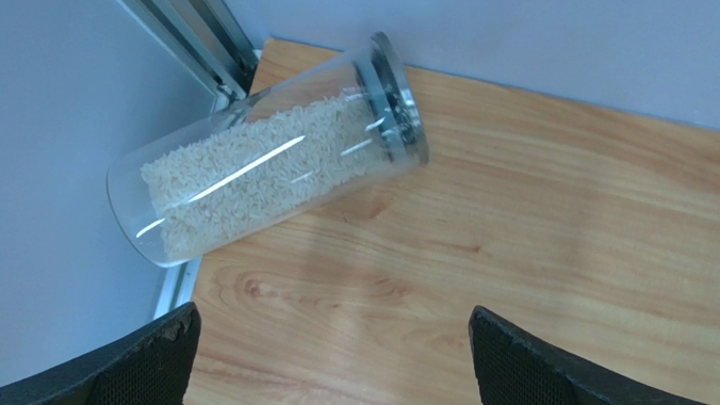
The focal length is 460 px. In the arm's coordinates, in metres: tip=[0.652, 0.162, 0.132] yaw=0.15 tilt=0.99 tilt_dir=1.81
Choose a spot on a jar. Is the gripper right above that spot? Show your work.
Jar: pixel (317, 136)
Where the gripper would land: (361, 309)
Error right in the picture: about -0.023 m
Error up in the picture: about 0.095 m
Picture right, in the arm's axes = (cos(yaw), sin(yaw)) = (cos(0.15), sin(0.15)) = (0.989, 0.149)
Picture up, in the arm's axes = (-sin(yaw), cos(yaw)) = (-0.149, 0.989)
Move = error right * picture right + error up * picture up = -0.023 * (0.989, 0.149) + 0.095 * (-0.149, 0.989) = (-0.037, 0.091) m
New position = tip + move = (0.652, 0.162) + (-0.037, 0.091) = (0.615, 0.253) m
Length of the move = sqrt((-0.037)^2 + 0.091^2) = 0.098 m
Lined up (within 0.02 m)? 0.098 >= 0.02, so no
